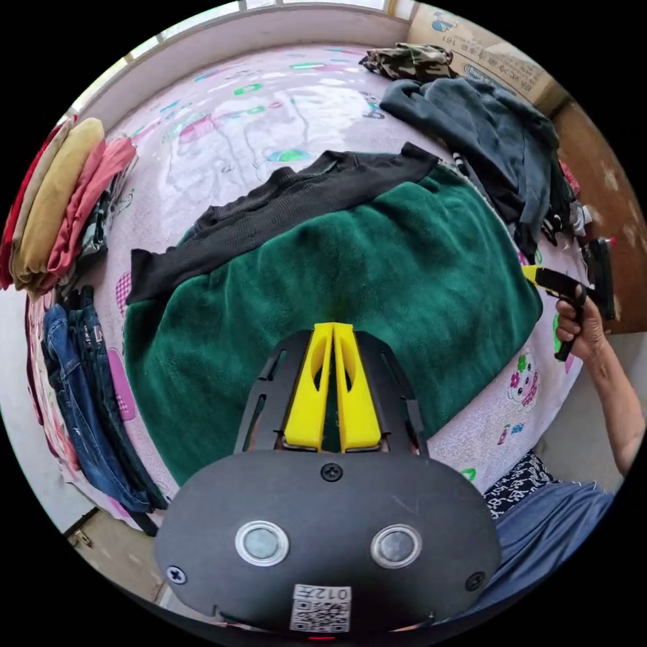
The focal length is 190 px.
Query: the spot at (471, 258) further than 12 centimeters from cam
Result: Yes
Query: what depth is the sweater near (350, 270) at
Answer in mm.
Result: Looks like 161 millimeters.
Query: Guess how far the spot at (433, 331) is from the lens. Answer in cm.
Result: It's about 15.0 centimeters away.
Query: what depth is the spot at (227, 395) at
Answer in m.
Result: It's roughly 0.147 meters from the lens.
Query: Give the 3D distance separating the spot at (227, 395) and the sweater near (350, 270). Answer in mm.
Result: 154 millimeters
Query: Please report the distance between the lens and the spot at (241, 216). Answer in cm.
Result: 18.3 centimeters or so.
